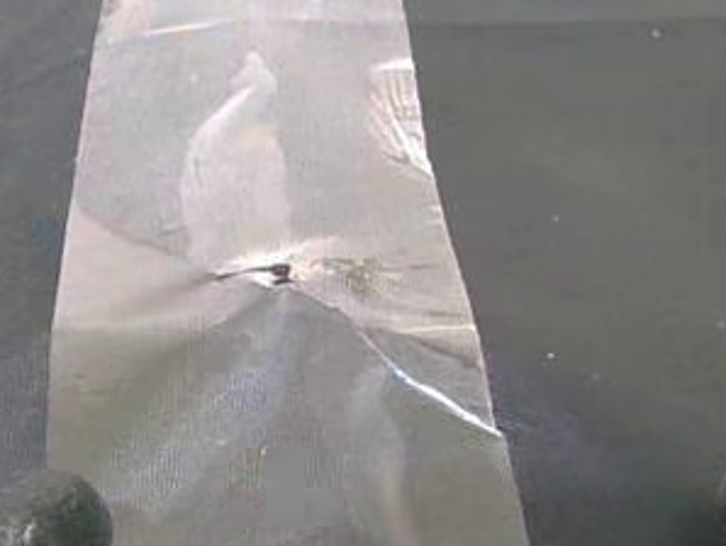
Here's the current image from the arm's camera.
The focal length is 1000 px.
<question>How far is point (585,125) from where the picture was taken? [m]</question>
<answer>About 0.163m.</answer>
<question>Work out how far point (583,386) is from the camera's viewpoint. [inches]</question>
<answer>About 5.0in.</answer>
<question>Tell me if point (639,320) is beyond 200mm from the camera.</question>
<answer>Nope.</answer>
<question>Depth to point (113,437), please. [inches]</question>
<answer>About 4.7in.</answer>
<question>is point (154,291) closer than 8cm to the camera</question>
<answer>Nope.</answer>
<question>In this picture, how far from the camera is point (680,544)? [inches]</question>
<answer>About 4.4in.</answer>
